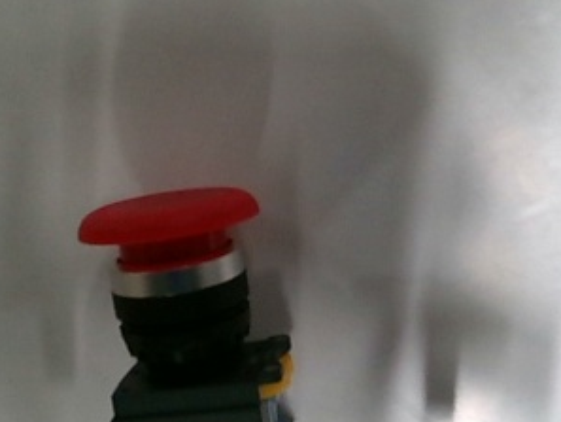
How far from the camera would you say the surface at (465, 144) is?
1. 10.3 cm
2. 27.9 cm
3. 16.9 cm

3

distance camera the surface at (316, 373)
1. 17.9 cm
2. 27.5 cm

1

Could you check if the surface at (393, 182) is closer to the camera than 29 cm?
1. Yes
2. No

1

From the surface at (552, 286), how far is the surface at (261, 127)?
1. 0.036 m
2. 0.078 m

2

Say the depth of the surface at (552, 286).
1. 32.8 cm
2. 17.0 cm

2

